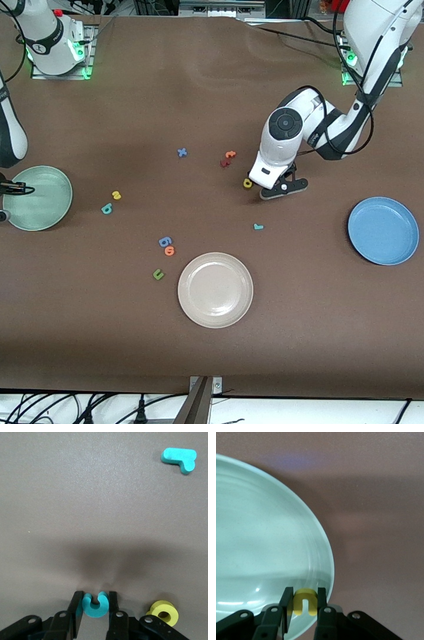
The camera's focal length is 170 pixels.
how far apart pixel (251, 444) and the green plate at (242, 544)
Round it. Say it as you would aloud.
eight centimetres
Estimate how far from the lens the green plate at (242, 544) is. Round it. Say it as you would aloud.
fifteen centimetres
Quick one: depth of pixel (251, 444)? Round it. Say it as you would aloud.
twelve centimetres
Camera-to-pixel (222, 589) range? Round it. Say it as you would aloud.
sixteen centimetres
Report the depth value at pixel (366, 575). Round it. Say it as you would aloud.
eighteen centimetres
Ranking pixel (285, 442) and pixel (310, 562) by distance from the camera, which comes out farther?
pixel (310, 562)
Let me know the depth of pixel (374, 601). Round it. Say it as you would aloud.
twenty centimetres
